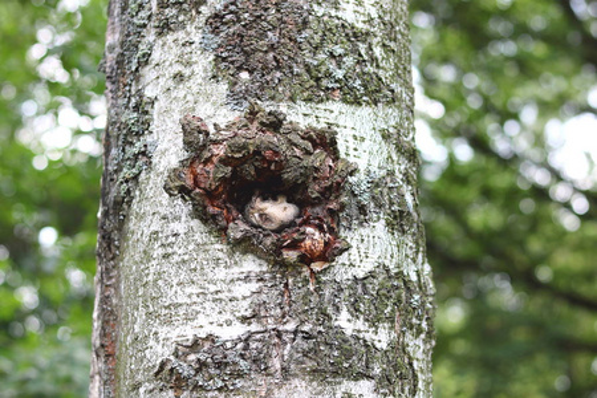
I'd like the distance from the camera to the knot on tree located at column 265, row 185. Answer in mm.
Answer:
814 millimetres.
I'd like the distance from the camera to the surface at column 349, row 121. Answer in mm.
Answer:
825 millimetres.
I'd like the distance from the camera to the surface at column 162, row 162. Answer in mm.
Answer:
825 millimetres.
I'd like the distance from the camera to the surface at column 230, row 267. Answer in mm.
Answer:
774 millimetres.
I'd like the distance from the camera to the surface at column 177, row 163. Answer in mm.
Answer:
813 millimetres.
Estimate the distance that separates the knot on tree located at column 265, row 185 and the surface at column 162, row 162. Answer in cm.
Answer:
9 centimetres.
